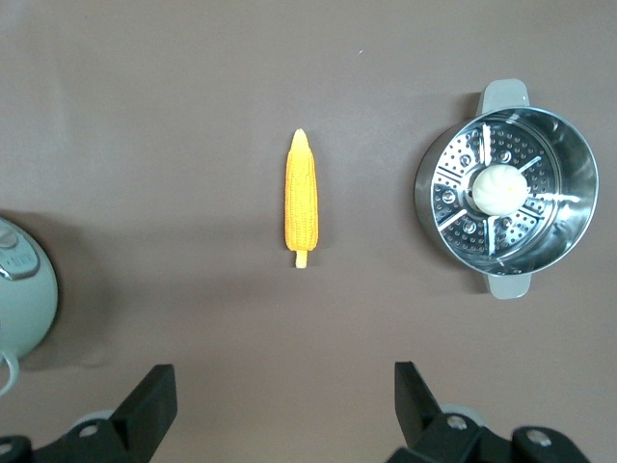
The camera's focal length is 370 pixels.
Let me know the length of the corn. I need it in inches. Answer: 8.1 inches.
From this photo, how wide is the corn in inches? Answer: 1.8 inches.
